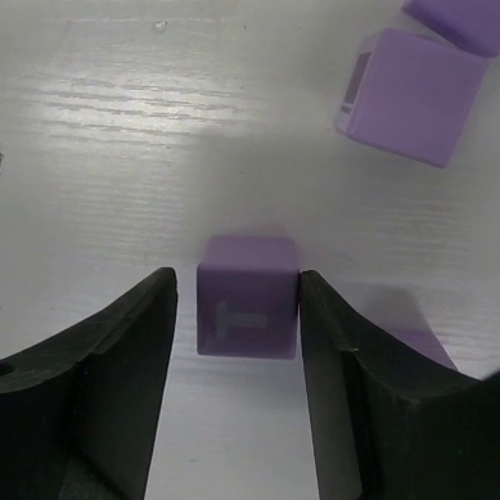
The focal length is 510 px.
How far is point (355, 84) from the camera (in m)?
0.159
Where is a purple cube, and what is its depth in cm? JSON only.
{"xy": [248, 274], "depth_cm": 14.3}
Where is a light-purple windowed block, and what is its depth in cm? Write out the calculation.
Position in the image: (414, 85)
Opposite edges: (391, 150), (430, 38)
Size in pixels = sqrt((430 - 391)^2 + (150 - 38)^2) = 119 px
Real size: about 3.0 cm
Depth = focal length * real size / size in pixels = 510 * 3.0 / 119 = 12.9 cm
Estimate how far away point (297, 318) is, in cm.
14.7
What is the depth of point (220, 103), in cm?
16.2
